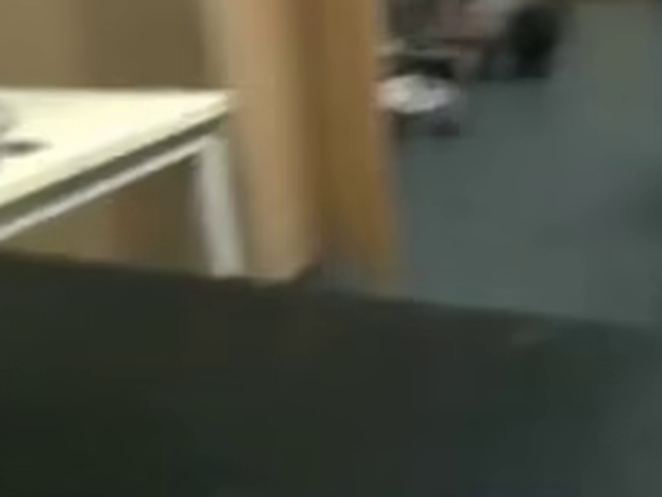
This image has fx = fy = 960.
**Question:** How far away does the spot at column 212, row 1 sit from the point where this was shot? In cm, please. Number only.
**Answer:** 217

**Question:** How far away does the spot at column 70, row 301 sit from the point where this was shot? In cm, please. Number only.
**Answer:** 71

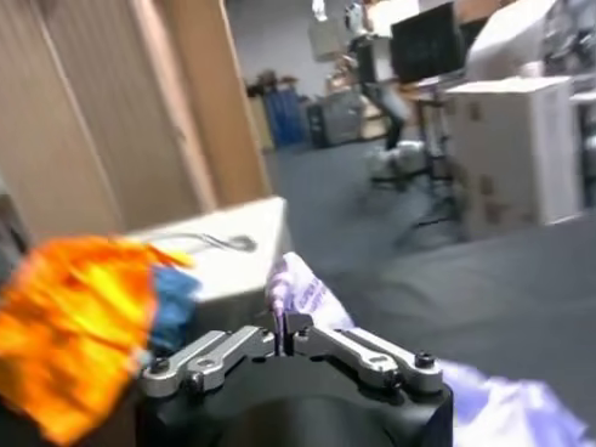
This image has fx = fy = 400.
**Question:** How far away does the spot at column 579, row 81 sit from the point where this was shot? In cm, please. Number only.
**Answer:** 148

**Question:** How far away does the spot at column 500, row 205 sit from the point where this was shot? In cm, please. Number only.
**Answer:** 163

